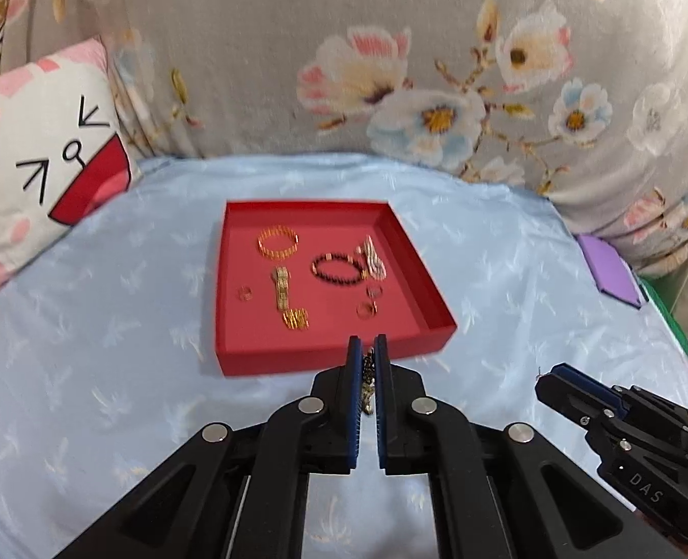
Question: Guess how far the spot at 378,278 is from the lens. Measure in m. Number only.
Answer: 0.416

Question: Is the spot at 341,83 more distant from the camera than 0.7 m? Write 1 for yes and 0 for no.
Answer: 0

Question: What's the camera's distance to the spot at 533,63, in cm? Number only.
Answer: 38.2

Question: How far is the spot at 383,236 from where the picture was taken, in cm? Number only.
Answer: 48.3

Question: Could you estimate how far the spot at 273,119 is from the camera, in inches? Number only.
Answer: 19.9

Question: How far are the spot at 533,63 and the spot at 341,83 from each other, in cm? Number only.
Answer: 35.3

